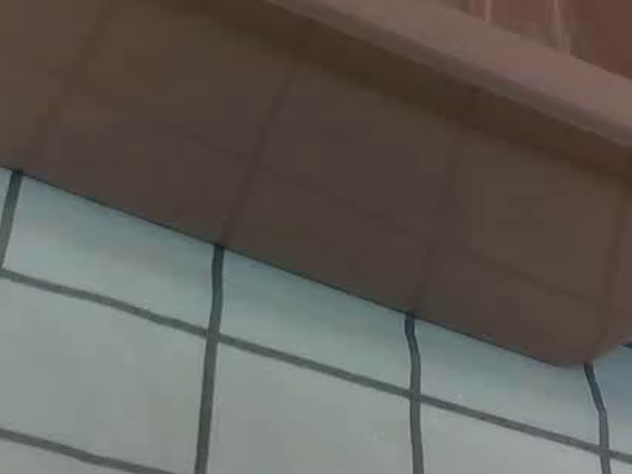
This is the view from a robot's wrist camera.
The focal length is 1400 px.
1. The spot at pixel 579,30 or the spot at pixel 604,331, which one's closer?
the spot at pixel 604,331
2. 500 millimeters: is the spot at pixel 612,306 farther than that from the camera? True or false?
false
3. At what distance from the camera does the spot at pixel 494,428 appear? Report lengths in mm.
308 millimeters
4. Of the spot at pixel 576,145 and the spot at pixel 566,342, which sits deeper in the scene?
the spot at pixel 566,342
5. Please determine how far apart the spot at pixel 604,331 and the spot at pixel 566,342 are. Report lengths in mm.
10 millimeters
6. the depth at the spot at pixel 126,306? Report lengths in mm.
288 millimeters
